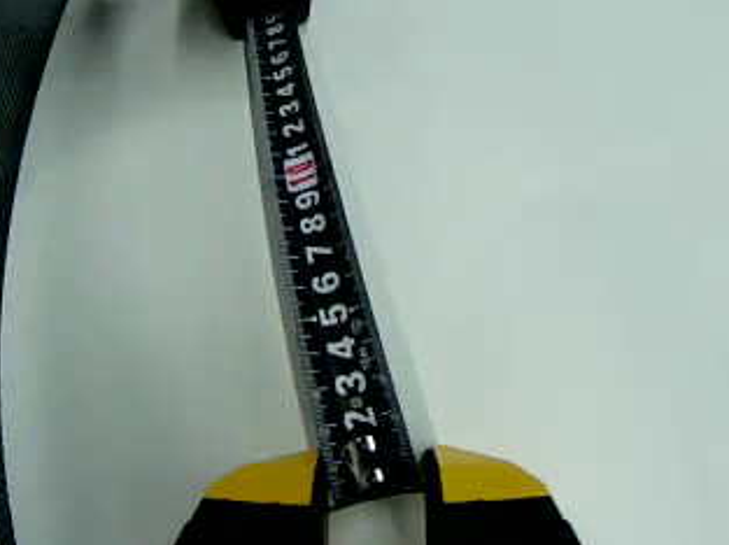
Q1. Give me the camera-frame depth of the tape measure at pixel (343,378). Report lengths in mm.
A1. About 125 mm.

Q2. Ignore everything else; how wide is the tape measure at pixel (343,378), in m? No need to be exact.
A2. About 0.02 m.

